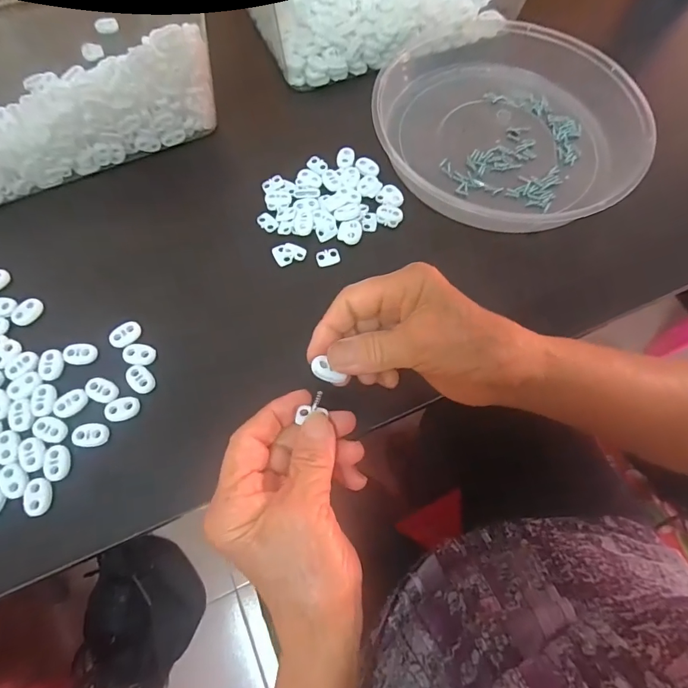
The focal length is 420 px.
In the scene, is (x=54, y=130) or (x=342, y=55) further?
(x=342, y=55)

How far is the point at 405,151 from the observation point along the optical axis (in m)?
0.390

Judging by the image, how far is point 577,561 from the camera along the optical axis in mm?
314

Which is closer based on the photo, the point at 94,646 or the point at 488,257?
the point at 488,257

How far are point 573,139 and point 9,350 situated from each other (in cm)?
50.5

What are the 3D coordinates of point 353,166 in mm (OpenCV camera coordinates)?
(9, -157, 376)

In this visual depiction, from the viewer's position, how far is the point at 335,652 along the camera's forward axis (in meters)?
0.198

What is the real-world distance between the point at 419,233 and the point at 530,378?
0.592ft

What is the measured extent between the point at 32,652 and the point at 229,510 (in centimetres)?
96.3

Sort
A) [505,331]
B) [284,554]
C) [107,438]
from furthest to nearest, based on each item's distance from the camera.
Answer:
[107,438] > [505,331] > [284,554]

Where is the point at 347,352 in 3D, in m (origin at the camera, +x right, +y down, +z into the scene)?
(0.002, 0.005, 0.245)

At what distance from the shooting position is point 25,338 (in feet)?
1.010

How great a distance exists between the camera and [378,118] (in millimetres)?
359

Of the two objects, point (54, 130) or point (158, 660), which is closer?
point (54, 130)

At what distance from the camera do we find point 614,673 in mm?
208

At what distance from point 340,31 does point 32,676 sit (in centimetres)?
116.2

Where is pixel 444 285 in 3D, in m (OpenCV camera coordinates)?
(0.056, -0.032, 0.235)

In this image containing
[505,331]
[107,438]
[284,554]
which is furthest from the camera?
[107,438]

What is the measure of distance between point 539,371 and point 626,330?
109.8 cm

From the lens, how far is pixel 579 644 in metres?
0.232

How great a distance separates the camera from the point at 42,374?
294 mm

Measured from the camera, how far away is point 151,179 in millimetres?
371

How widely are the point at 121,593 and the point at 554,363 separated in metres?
0.981
